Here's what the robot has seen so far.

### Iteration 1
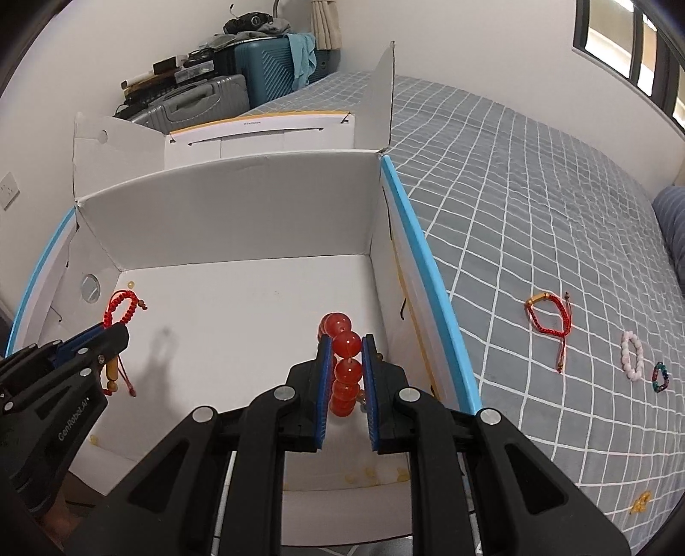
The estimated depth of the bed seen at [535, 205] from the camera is 400 millimetres.
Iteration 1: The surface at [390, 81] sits 177 millimetres from the camera.
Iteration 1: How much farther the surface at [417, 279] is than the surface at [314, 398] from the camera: 58 millimetres.

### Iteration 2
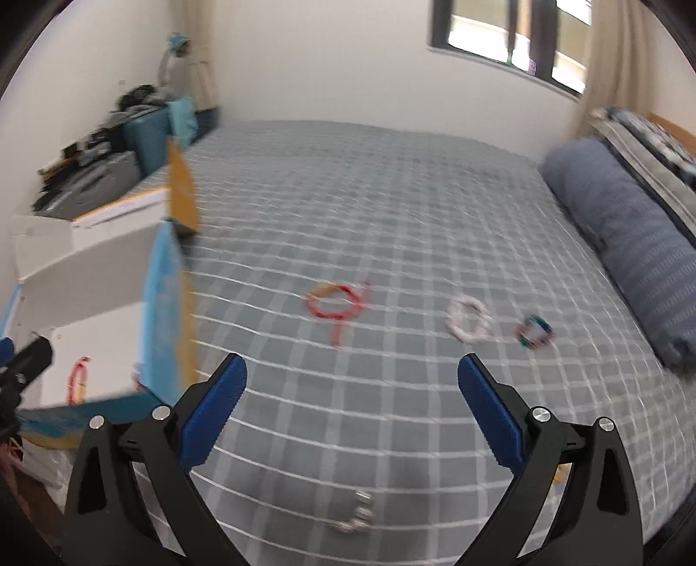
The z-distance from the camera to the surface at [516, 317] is 346 millimetres.
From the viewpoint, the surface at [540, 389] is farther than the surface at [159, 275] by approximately 36 millimetres.

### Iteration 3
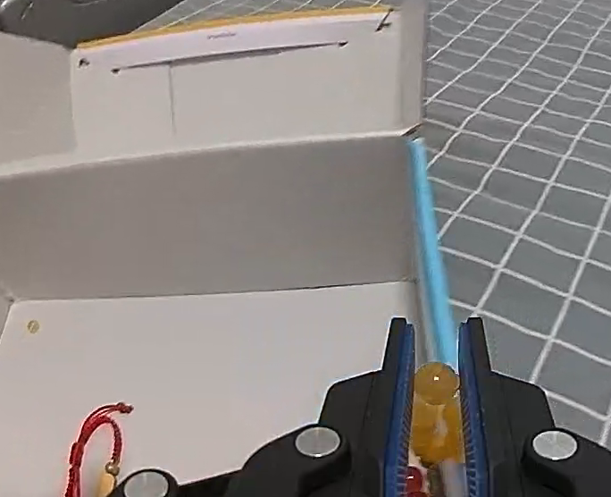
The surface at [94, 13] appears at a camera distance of 774 millimetres.
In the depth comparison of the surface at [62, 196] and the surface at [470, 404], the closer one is the surface at [470, 404].
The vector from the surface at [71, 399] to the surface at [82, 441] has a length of 36 millimetres.

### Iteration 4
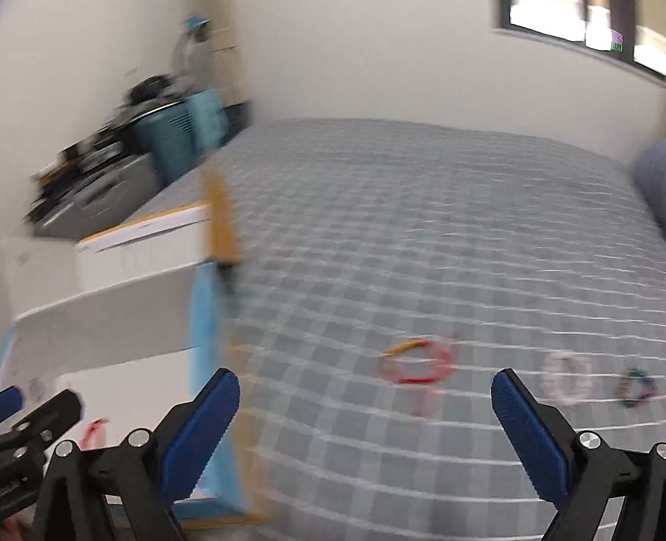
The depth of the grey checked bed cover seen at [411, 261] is 481 millimetres.
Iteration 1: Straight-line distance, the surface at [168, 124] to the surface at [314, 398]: 805 millimetres.

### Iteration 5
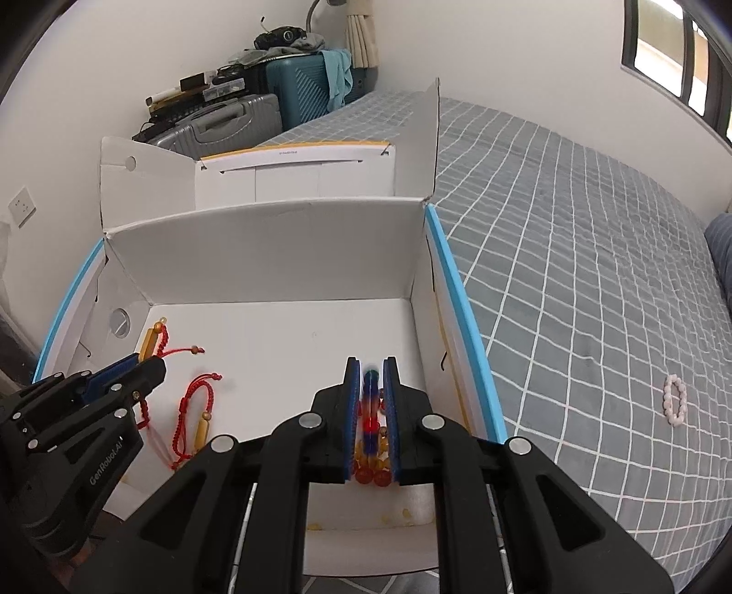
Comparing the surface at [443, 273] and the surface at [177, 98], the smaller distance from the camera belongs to the surface at [443, 273].
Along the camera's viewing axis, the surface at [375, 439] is 110 millimetres out.

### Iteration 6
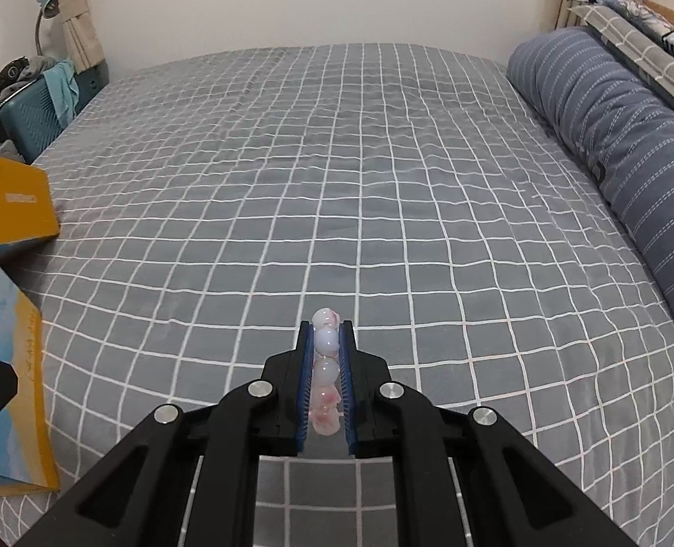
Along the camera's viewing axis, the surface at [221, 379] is 222 millimetres out.
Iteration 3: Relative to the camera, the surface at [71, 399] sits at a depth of 343 millimetres.
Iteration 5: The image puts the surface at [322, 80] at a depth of 771 millimetres.
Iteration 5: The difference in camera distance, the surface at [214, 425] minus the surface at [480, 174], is -357 millimetres.
